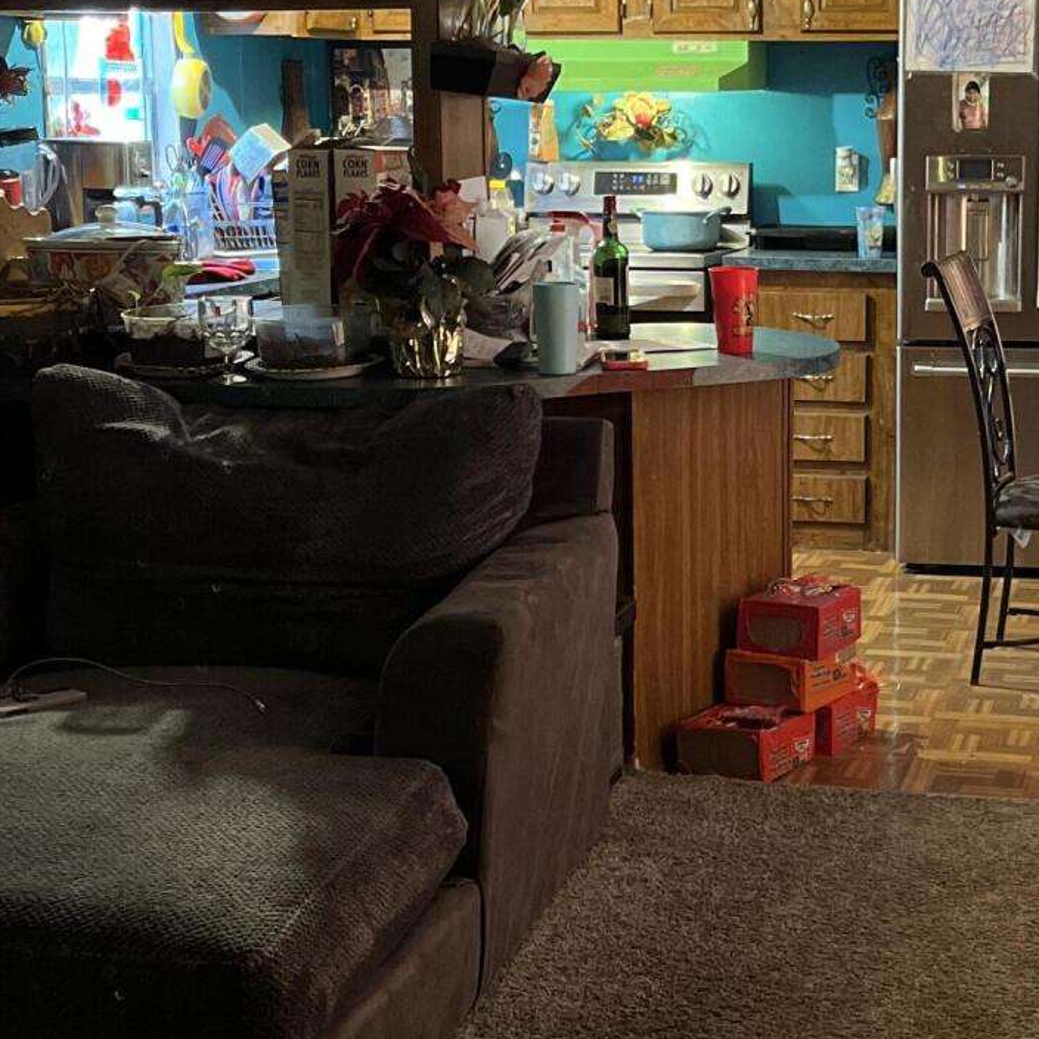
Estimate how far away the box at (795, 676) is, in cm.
477.7
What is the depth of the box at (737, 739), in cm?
464.3
